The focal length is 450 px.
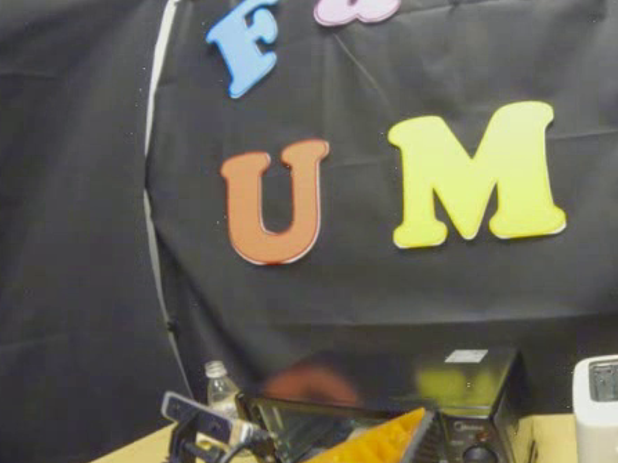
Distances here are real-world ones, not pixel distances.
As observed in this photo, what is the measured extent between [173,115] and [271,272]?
1.807ft

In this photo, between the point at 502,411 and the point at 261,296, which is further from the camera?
the point at 261,296

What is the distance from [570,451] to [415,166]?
0.68 m

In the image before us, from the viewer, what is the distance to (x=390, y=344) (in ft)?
2.97

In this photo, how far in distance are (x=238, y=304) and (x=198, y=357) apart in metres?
0.23

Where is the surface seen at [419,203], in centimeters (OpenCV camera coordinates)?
(22.4, -6.4, 88.0)

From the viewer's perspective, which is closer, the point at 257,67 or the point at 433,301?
the point at 433,301

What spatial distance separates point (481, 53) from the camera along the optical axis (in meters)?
0.81

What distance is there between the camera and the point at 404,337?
0.89m

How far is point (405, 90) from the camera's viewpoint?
0.90 m

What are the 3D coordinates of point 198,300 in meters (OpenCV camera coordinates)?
(-0.304, 0.193, 1.141)

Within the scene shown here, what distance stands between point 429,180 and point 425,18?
43.1 centimetres

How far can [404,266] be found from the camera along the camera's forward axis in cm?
89.4

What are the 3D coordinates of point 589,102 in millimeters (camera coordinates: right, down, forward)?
(510, -294, 687)

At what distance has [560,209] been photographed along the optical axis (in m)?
0.72

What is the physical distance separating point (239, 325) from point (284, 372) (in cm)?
43.9

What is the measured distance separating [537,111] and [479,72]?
0.525 feet

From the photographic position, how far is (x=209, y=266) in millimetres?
1099

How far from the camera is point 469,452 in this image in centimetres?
40.0

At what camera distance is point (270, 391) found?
58.4cm

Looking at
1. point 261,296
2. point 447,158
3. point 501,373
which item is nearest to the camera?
point 501,373

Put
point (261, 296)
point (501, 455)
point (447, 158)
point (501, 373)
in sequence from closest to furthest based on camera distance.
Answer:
point (501, 455) < point (501, 373) < point (447, 158) < point (261, 296)
